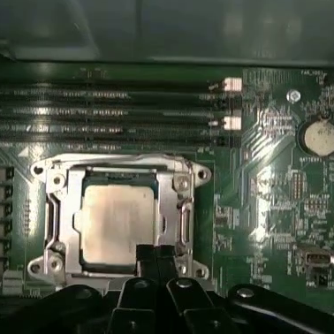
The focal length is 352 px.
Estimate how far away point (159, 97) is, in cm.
20.1
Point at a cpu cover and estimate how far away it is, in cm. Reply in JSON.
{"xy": [118, 169], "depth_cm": 19.7}
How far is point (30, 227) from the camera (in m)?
0.20
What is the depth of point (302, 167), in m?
0.20
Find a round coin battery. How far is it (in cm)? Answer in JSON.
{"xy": [321, 137], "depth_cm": 19.5}
